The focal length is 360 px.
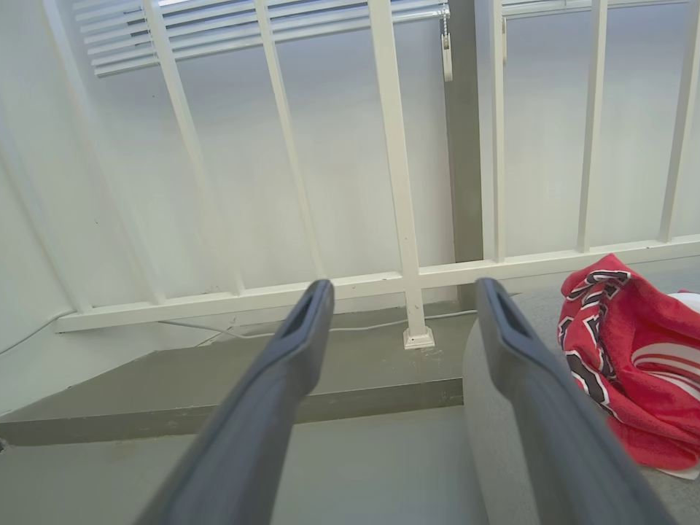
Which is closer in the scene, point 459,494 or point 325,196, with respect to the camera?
point 459,494

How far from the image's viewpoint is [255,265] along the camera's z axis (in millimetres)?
1107

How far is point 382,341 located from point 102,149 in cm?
73.9

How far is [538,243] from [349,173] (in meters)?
0.590

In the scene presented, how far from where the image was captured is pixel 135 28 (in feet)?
2.371

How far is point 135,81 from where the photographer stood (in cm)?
90.4

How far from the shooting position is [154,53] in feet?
2.456

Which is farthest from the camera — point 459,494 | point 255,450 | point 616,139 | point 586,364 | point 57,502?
point 616,139

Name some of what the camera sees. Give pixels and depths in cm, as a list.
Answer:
- red garment (683, 378): 22.5 cm

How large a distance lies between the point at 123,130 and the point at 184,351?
0.590 m

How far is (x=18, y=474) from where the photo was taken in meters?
0.814

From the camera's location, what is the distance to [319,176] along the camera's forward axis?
0.990 meters

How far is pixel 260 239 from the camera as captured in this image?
3.527ft

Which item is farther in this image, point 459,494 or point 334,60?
point 334,60

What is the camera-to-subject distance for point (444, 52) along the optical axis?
0.745 m

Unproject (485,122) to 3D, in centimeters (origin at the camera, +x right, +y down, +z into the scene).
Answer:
(33.6, -34.8, 84.6)

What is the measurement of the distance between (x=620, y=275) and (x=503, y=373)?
223 mm

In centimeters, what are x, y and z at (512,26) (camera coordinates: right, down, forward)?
(39.0, -56.9, 80.2)
